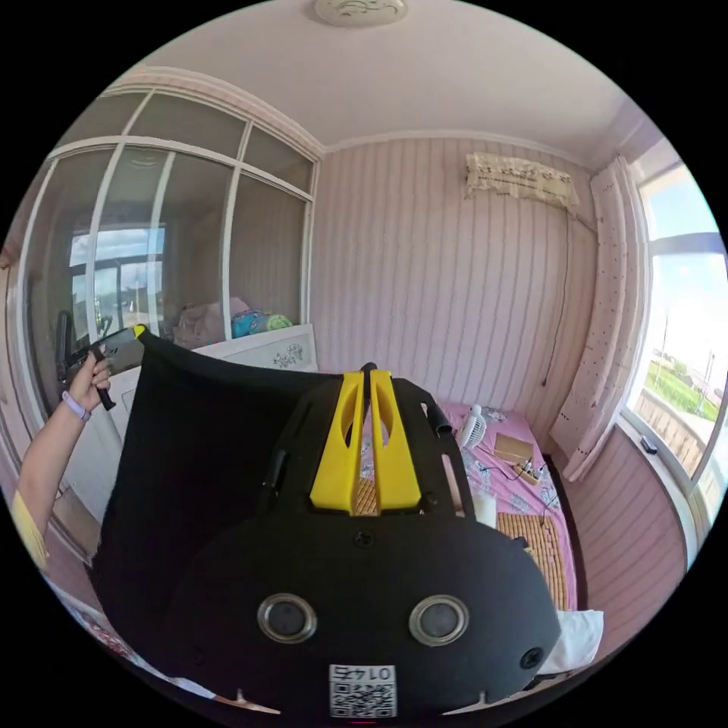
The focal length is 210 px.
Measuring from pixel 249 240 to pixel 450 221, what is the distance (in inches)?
75.77

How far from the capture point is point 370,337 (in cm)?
237.3

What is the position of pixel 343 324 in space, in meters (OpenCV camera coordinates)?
(-0.260, -0.538, 2.452)

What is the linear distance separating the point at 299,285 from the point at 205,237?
1.27 meters

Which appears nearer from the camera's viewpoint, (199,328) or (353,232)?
(199,328)

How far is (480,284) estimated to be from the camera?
5.594 ft

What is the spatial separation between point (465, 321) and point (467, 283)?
1.188 ft

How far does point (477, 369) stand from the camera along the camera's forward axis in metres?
1.98

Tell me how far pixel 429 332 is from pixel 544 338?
117.1 centimetres

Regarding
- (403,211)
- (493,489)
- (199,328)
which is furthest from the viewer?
(403,211)

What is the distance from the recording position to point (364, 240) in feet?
6.58

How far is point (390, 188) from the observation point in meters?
1.70

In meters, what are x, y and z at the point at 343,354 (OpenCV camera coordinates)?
(-0.282, -0.201, 2.597)

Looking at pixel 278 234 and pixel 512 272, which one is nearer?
pixel 512 272

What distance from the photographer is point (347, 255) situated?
7.017ft

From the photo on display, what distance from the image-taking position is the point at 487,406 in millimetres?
2019

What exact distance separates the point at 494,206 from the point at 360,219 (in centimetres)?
135.4

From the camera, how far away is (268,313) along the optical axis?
7.124 ft

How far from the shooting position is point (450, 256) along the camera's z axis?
5.688 ft

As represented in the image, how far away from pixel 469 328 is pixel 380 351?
987mm

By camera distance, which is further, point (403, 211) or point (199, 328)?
point (403, 211)

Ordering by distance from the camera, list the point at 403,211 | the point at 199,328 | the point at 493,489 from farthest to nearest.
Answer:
the point at 403,211, the point at 199,328, the point at 493,489

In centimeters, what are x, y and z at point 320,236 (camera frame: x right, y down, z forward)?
(-53.3, -156.0, 216.7)
